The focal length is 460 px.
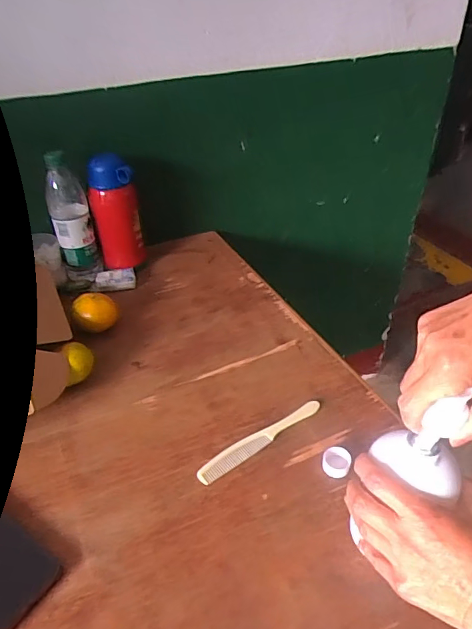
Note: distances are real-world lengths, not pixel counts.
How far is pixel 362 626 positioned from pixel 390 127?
97.0 cm

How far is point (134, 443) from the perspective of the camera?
21.63 inches

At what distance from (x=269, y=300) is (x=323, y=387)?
0.203 metres

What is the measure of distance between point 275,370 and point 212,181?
474 millimetres

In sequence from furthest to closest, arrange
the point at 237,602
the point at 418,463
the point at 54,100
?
the point at 54,100
the point at 237,602
the point at 418,463

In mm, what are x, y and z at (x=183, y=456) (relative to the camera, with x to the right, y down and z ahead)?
(-62, 164, 533)

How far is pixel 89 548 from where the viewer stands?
1.483 feet

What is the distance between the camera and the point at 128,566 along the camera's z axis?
0.438 m

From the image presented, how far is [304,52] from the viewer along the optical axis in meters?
0.986

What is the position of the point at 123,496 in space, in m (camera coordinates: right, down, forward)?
(-0.122, 0.197, 0.495)

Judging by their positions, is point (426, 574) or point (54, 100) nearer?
point (426, 574)

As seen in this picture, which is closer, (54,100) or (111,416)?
(111,416)

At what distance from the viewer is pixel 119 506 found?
0.486 meters

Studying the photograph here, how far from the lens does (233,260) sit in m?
0.863

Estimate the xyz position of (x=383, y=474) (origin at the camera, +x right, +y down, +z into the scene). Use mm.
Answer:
(115, 125, 359)

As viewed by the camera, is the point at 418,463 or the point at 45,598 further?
the point at 45,598

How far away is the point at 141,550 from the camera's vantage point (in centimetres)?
44.9

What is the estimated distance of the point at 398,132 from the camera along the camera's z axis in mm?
1054

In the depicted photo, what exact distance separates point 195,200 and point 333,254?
41.2 centimetres

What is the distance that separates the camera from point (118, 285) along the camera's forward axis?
0.793 m

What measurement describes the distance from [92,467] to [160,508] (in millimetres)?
100

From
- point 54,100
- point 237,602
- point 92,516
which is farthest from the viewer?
point 54,100

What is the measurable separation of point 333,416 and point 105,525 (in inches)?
11.40
